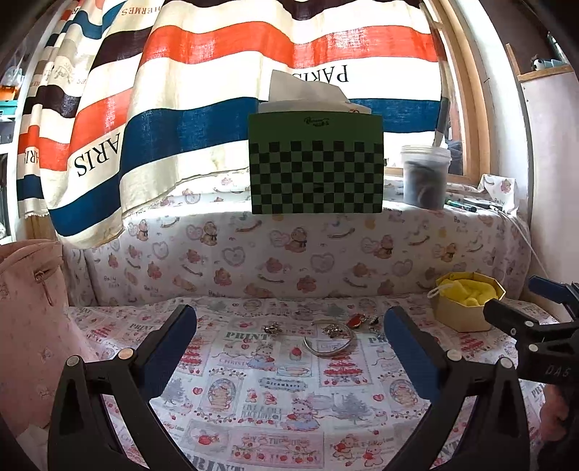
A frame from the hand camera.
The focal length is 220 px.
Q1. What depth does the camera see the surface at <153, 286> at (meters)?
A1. Looks like 0.346 m.

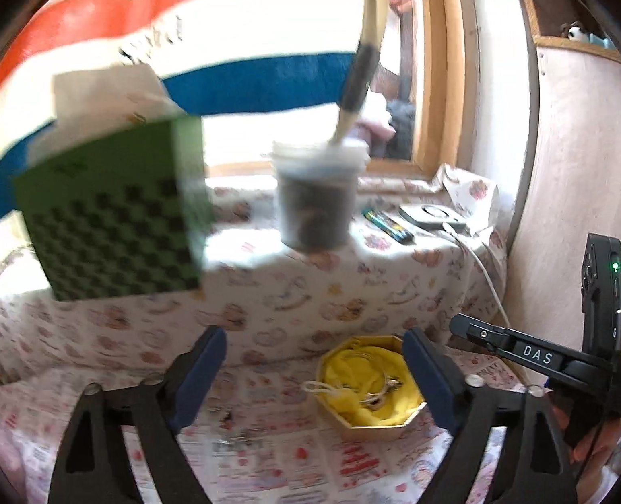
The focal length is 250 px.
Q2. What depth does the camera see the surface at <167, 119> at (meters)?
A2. Looks like 0.115 m.

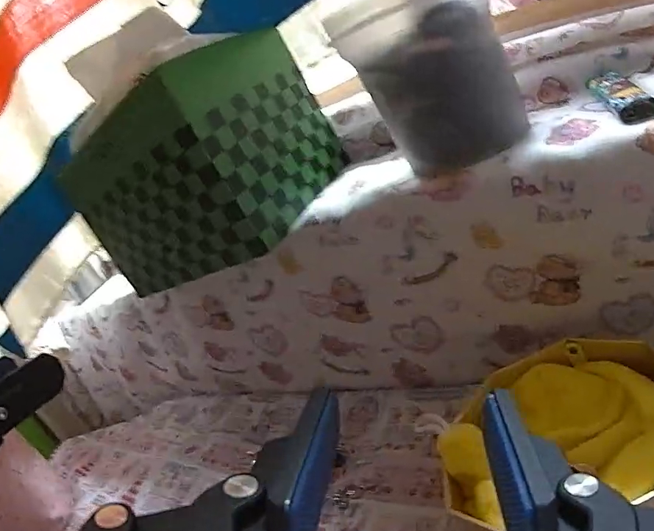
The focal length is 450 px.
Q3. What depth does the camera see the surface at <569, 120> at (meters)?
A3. Looks like 0.205 m.

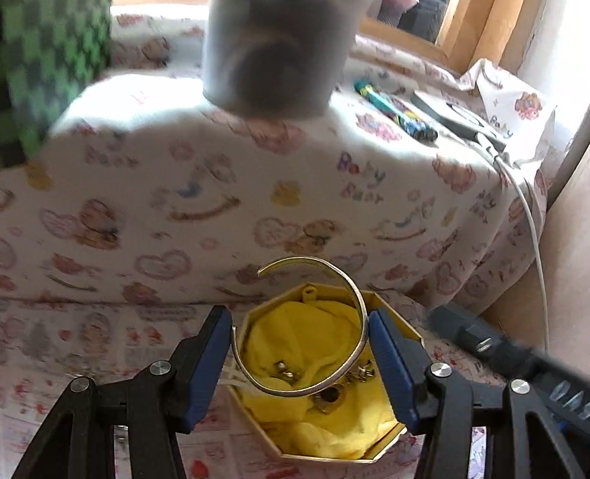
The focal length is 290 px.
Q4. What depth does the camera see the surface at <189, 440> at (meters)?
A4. Looks like 0.139 m.

